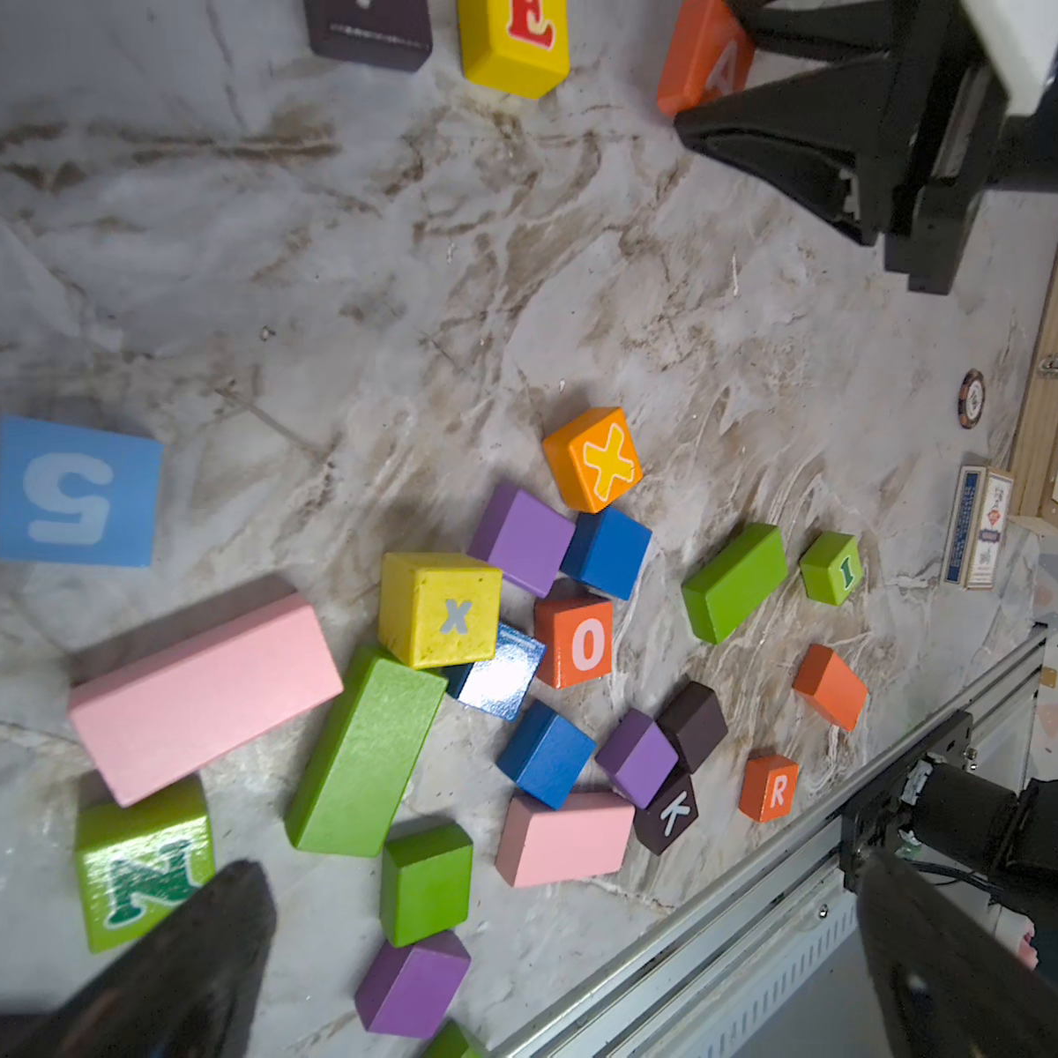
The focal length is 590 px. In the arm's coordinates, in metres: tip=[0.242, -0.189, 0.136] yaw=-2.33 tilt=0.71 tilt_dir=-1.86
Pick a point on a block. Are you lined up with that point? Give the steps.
Block: at (205, 696)
Spot straight below the gripper: (343, 671)
Gap right in the image ≈ -0.036 m
Gap up in the image ≈ 0.002 m
Image right, in the arm's axes = (cos(yaw), sin(yaw)) = (cos(-2.33), sin(-2.33)) = (-0.688, -0.725)
Image up, in the arm's axes = (-sin(yaw), cos(yaw)) = (0.725, -0.688)
Move = gap right × image right + gap up × image up = -0.036 × (-0.688, -0.725) + 0.002 × (0.725, -0.688) = (0.026, 0.025) m
Goal = tip + move = (0.242, -0.189) + (0.026, 0.025) = (0.268, -0.164) m
Length of the move = √(0.026² + 0.025²) = 0.036 m
Lined up (within 0.02 m)? 0.036 ≥ 0.02, so no
